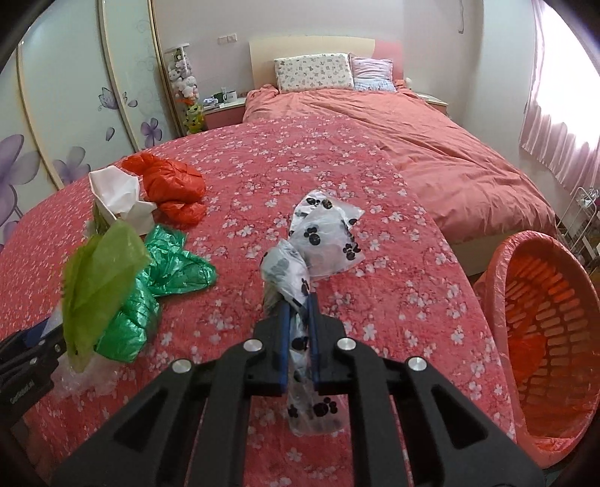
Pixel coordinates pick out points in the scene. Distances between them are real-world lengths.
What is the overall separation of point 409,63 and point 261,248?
2747mm

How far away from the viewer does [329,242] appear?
125 mm

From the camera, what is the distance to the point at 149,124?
1.452 m

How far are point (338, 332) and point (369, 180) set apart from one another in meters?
0.187

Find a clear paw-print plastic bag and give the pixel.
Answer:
[323,232]

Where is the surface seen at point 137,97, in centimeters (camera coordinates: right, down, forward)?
(-127.9, -117.2, 120.4)

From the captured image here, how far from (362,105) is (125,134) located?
1723 millimetres

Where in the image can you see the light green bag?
[98,277]

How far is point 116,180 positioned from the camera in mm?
158

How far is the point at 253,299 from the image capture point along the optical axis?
0.472 ft

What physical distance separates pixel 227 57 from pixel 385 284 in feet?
7.911

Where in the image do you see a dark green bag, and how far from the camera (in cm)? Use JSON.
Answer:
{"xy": [169, 270], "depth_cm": 15.3}

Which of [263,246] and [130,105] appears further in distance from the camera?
[130,105]

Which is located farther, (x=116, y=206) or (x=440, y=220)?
(x=440, y=220)

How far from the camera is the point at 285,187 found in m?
0.228

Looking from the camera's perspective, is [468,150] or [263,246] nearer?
[263,246]

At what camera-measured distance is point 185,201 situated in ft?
0.658

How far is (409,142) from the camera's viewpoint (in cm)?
89.3

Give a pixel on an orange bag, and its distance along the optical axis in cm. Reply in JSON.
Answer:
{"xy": [169, 184], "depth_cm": 18.7}

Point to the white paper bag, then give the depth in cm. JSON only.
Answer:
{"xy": [116, 191], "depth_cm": 15.8}

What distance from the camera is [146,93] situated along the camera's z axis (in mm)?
1321

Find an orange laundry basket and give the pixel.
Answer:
[544, 330]

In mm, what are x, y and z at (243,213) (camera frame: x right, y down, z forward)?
(-50, -29, 205)
